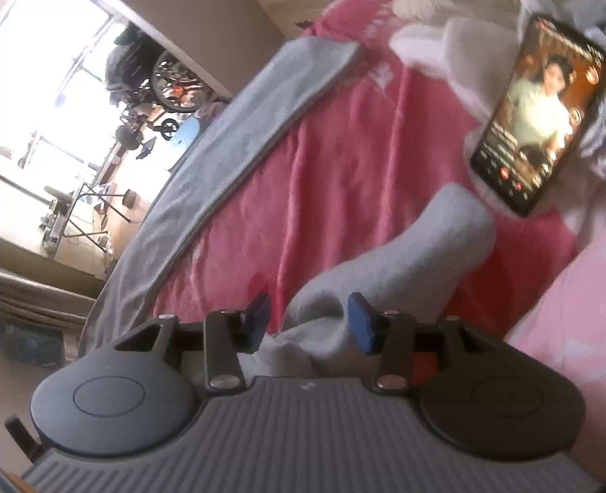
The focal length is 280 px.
Give the depth of the spot at pixel column 153, row 225 relative to the camera. In m, please.

0.379

What distance is there between the spot at pixel column 169, row 82 and the spot at pixel column 251, row 167 (m)?

1.573

Say which is nearer to the lens: the spot at pixel column 169, row 82 or the spot at pixel column 498, row 326.

spot at pixel column 498, row 326

Roughly how far is the spot at pixel column 366, row 6 from the spot at pixel column 223, row 210 in the actual scene (m)?

0.397

